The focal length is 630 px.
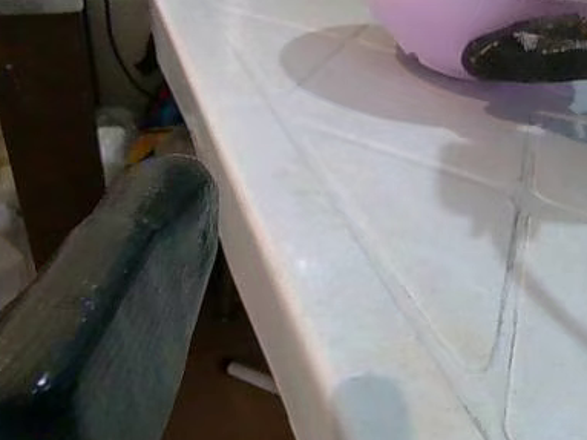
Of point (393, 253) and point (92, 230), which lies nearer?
point (92, 230)

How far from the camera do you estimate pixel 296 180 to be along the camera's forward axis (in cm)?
22.2

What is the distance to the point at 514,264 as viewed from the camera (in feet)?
0.61

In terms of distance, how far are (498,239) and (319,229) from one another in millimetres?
59

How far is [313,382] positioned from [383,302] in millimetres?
30

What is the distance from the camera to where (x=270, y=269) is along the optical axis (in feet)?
0.62

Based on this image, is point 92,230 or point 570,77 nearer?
point 92,230

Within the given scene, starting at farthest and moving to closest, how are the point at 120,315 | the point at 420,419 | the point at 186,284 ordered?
1. the point at 420,419
2. the point at 186,284
3. the point at 120,315

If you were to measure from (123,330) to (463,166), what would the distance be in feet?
0.62

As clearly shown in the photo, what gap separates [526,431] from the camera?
141 millimetres

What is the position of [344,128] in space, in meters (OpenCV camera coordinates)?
(0.021, -0.039, 0.257)

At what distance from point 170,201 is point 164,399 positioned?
26 millimetres

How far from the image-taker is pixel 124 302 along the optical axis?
0.224 ft

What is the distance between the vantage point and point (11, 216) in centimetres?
94.8

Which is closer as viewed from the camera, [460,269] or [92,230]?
[92,230]

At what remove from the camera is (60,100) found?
45.9 cm

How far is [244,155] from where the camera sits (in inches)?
9.27

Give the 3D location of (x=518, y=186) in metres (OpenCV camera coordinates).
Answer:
(0.084, -0.012, 0.224)

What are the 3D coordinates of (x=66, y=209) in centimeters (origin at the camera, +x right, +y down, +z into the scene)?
(-17.9, -1.0, 51.9)

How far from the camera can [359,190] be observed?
21.8cm

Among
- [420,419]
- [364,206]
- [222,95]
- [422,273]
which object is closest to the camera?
[420,419]

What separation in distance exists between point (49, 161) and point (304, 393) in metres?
0.38
